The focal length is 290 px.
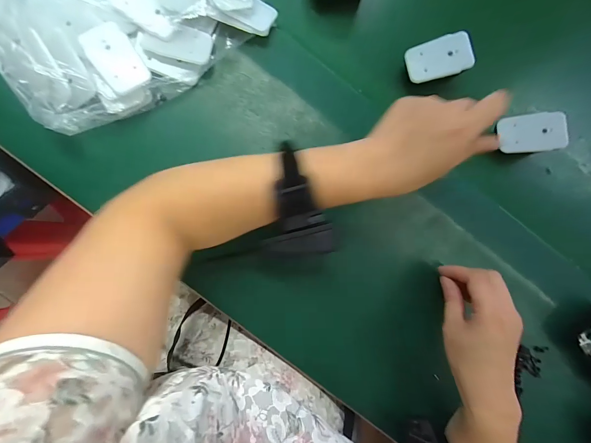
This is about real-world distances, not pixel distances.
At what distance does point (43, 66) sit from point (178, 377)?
1.038 feet

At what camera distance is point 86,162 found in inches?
12.65

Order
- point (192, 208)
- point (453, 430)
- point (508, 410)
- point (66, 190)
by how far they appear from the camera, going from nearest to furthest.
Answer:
point (192, 208), point (508, 410), point (453, 430), point (66, 190)

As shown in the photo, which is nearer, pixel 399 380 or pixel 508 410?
pixel 508 410

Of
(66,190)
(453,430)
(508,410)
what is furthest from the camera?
(66,190)

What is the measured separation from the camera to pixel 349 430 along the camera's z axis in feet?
1.148

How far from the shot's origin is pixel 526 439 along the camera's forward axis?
33.3cm

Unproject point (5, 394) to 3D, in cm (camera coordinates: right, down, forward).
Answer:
(-12.0, 7.1, 11.9)

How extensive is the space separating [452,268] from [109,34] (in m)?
0.429

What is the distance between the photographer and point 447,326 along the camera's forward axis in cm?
27.8

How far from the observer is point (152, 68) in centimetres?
30.5

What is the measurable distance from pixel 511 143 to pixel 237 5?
0.346 meters

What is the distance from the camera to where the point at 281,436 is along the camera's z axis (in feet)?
0.671

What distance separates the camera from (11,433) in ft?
0.366

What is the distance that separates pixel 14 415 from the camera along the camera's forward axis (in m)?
0.115

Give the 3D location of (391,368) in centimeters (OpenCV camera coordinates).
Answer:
(11.6, 17.6, 34.7)

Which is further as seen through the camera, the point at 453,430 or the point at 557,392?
the point at 557,392

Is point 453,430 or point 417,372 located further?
point 417,372

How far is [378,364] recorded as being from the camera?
1.154 feet

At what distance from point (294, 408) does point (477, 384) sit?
0.540 ft

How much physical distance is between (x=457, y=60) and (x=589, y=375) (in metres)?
0.388

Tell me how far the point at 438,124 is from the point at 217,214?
0.604ft

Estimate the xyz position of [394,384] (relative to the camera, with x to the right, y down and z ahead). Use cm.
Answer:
(11.7, 19.2, 34.0)
